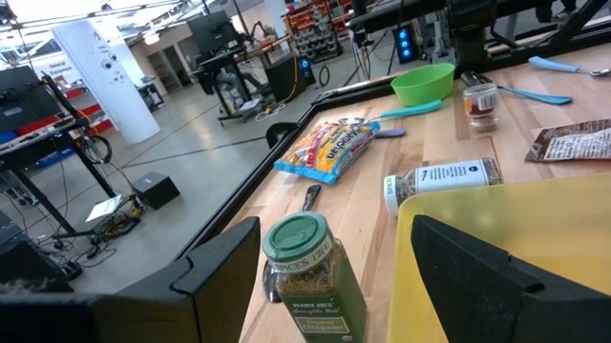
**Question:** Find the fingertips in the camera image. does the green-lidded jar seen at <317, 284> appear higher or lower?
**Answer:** Lower

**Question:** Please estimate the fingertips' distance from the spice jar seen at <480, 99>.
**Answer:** 388 millimetres

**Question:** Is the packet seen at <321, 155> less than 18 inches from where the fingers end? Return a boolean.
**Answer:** True

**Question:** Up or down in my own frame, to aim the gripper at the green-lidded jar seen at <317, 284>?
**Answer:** Down

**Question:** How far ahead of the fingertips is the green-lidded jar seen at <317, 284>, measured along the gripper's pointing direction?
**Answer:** 66 millimetres

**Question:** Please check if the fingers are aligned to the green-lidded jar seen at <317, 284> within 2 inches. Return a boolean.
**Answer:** False

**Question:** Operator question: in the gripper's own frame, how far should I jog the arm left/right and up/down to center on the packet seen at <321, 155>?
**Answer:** Right by 8 millimetres / down by 76 millimetres

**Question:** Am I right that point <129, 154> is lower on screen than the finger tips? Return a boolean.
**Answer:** False

